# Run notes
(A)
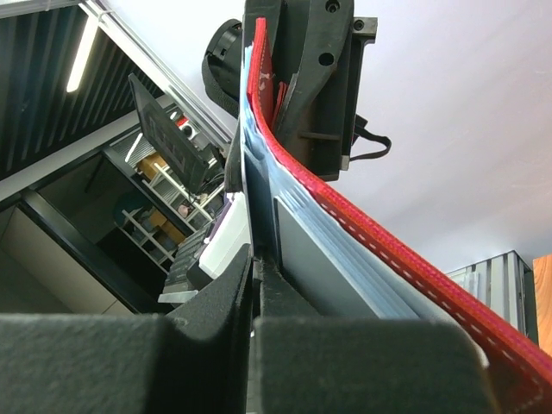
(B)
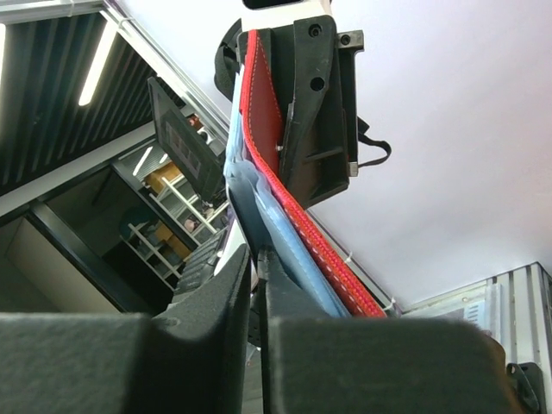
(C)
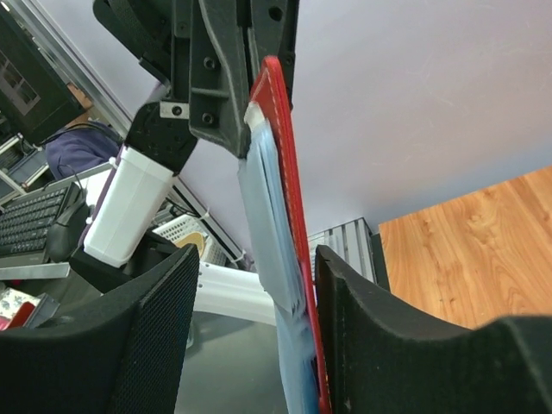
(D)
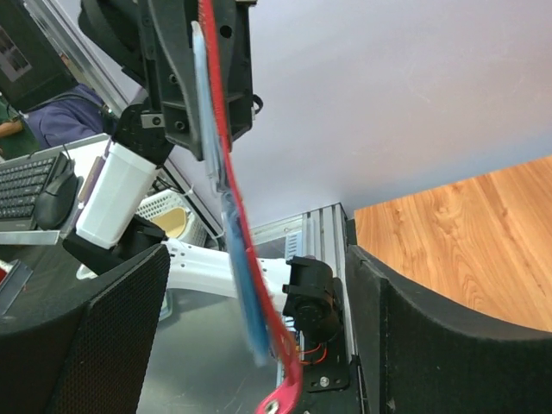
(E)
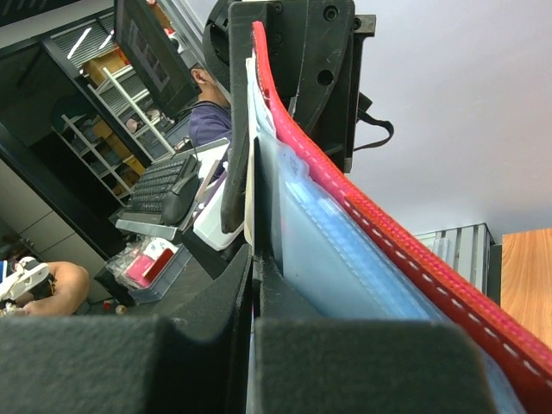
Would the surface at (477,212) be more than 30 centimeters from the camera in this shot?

yep

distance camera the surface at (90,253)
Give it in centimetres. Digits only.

395.6

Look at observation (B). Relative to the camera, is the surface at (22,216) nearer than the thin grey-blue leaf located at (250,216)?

nope

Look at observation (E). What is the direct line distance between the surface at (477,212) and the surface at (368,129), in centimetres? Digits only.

25.0

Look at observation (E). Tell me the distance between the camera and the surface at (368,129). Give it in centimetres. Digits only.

66.1

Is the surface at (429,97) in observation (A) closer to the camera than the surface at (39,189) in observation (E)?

yep

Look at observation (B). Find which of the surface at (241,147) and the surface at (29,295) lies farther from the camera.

surface at (29,295)

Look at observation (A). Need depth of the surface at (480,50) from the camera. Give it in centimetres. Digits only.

51.1

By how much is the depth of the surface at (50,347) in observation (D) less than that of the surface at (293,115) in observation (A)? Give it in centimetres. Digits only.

10.4

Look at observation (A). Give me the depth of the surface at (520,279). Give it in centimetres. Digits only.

60.2

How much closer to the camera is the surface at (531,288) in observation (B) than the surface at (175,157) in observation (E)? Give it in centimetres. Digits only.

18.2

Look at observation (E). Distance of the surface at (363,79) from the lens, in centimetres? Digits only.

61.2

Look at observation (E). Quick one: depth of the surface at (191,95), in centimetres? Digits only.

58.3

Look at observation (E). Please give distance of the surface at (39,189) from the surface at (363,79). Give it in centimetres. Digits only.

395.1

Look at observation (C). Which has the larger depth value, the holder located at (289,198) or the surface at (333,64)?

surface at (333,64)

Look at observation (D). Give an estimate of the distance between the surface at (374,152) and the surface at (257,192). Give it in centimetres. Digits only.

26.6

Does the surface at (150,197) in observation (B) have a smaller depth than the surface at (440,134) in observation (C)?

nope

